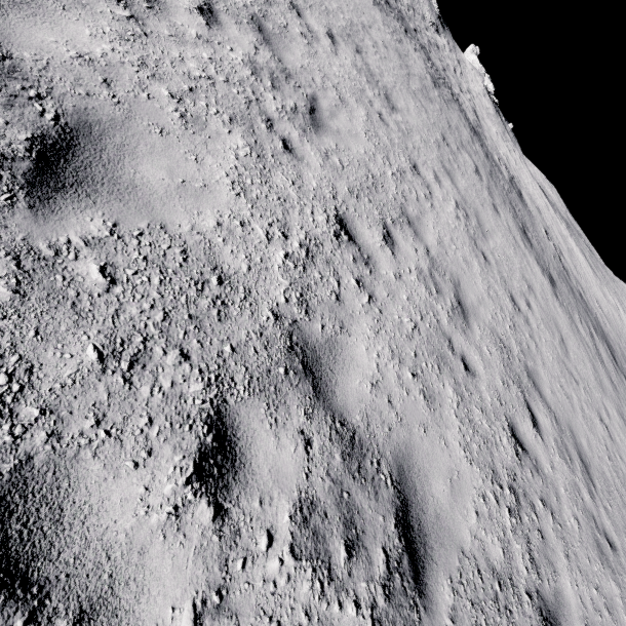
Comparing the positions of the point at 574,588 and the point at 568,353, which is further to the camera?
the point at 568,353

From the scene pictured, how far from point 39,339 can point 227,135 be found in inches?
116

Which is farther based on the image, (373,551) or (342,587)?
(373,551)

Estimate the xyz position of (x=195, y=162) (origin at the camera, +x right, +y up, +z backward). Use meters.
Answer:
(-1.17, 1.50, -3.27)

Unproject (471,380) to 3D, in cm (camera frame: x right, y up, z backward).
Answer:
(239, -101, -492)

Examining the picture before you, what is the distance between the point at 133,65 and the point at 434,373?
4862mm

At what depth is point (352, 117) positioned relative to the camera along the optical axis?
6.41 m

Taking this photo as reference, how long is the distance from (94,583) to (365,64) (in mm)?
10561

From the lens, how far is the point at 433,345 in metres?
4.64

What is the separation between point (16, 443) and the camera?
1.60 m

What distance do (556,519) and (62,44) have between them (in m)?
8.00

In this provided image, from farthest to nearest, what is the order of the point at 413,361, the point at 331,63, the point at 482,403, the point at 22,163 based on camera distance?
the point at 331,63, the point at 482,403, the point at 413,361, the point at 22,163

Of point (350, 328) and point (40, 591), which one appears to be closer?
point (40, 591)

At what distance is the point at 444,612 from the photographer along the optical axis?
9.06ft

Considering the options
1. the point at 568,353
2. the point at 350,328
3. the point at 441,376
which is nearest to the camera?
the point at 350,328

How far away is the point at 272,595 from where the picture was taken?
2.00 meters

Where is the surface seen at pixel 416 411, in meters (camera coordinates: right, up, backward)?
(1.18, -1.11, -3.74)

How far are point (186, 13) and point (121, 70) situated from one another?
195cm

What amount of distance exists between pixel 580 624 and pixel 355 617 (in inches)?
148

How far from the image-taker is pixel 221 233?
3.08m

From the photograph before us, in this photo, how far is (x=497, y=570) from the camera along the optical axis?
344 centimetres

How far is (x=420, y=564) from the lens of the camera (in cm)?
283

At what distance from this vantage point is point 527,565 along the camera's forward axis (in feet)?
12.5
